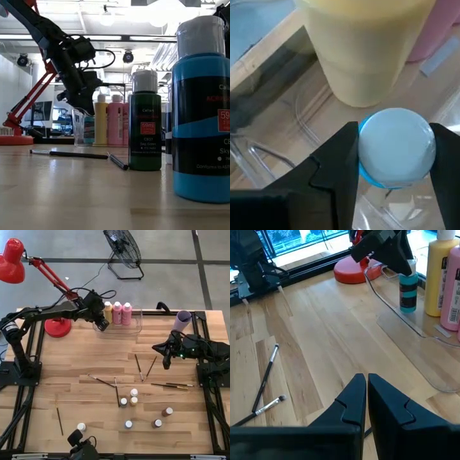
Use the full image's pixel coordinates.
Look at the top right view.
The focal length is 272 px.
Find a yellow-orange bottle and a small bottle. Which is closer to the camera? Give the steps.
Yellow-orange bottle: at (366, 17), depth: about 6.8 cm
Small bottle: at (397, 146), depth: about 9.1 cm
Compare the depths: 6.8 < 9.1
Closer: yellow-orange bottle
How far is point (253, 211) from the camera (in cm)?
3.4
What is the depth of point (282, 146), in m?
0.19
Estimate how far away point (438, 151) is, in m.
0.09
